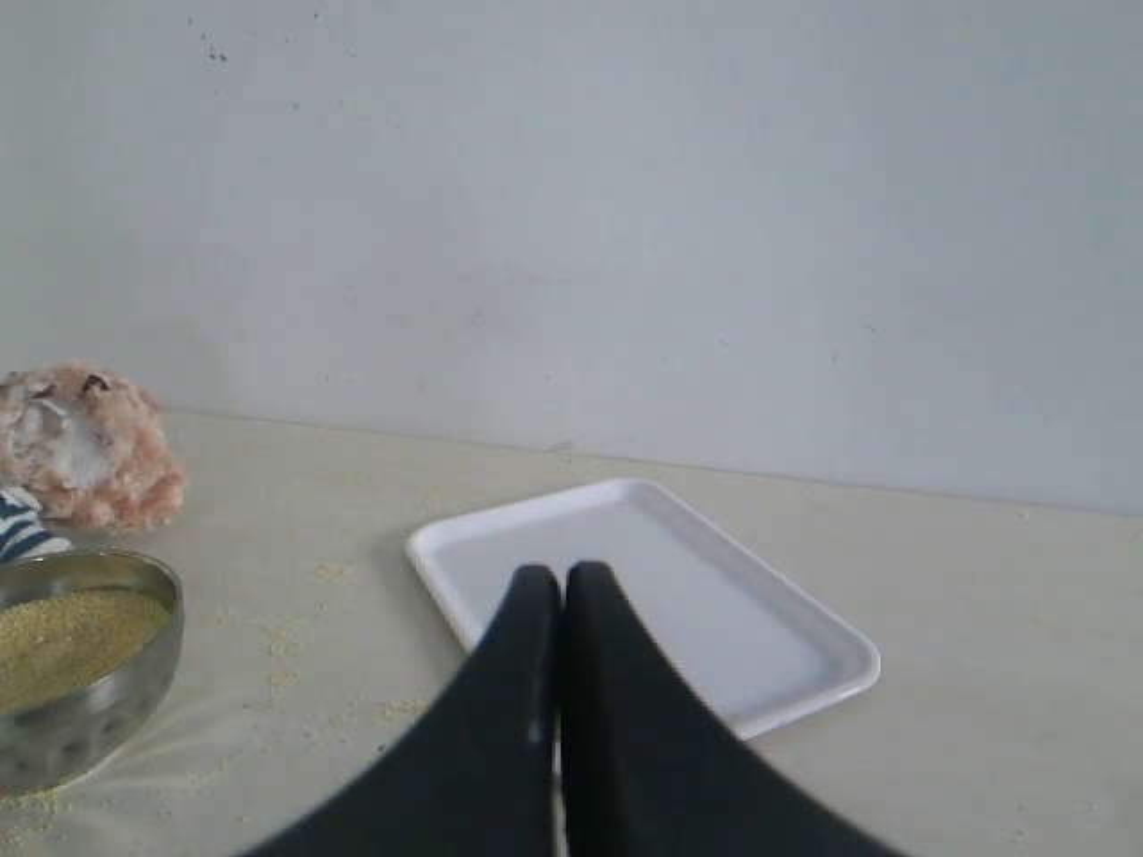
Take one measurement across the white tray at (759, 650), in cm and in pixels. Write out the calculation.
True span ≈ 29.4 cm
Edge pixels: (430, 525), (879, 669)
Apparent span = √((879 - 430)² + (669 - 525)²) = 472 px
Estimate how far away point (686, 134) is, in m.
0.602
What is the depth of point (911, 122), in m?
0.561
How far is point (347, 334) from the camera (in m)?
0.746
